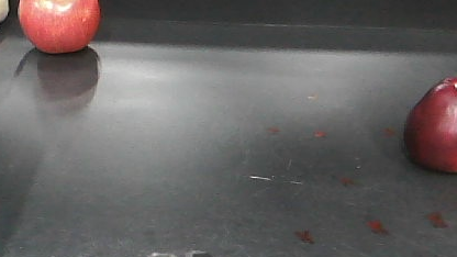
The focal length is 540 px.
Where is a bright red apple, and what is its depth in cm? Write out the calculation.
Pixel: (59, 8)
Edge pixels: (18, 14), (100, 14)
Size in the image = 100 - 18 = 82 px
Real size ≈ 10.0 cm
Distance from the camera = focal length * real size / size in the image = 540 * 10.0 / 82 = 65.9 cm
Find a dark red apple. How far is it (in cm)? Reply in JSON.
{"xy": [453, 123], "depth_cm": 48.8}
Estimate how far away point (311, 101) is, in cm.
63.4
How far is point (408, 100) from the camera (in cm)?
64.0
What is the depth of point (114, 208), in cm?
47.3
